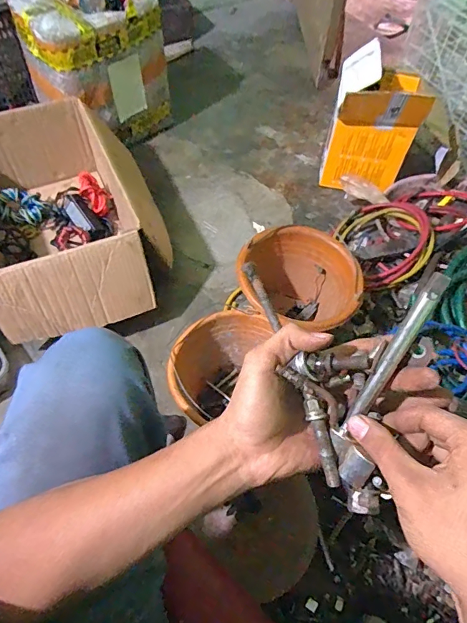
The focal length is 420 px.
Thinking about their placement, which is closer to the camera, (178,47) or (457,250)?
(457,250)

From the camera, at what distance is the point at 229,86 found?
1.477 m

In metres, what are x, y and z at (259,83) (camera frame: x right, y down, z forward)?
(0.081, -0.756, 1.495)

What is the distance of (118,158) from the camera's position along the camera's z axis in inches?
42.29

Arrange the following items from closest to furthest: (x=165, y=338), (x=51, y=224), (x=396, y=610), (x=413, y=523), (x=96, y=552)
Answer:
(x=413, y=523), (x=96, y=552), (x=396, y=610), (x=165, y=338), (x=51, y=224)

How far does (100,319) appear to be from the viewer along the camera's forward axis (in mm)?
857

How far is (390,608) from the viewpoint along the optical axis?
63.1 centimetres

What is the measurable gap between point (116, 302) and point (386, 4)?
1822mm

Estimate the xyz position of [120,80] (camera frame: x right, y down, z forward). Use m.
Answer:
(-0.296, -0.589, 1.128)

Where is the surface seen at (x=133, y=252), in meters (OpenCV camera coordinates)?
(-0.202, -0.115, 0.843)

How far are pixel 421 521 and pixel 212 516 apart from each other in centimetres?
56.6

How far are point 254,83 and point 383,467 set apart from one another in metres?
1.493

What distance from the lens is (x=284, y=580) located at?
67.4 centimetres

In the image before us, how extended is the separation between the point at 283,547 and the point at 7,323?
67.9cm

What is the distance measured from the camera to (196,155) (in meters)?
1.315

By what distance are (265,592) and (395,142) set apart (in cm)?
103.4

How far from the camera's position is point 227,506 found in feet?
2.418

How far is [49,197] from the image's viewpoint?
112.7 cm

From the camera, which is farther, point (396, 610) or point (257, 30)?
point (257, 30)

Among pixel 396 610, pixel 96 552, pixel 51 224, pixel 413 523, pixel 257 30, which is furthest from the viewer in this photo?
pixel 257 30

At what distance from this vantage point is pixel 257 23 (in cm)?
180.5

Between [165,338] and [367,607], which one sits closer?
[367,607]

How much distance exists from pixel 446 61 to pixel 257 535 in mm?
1220
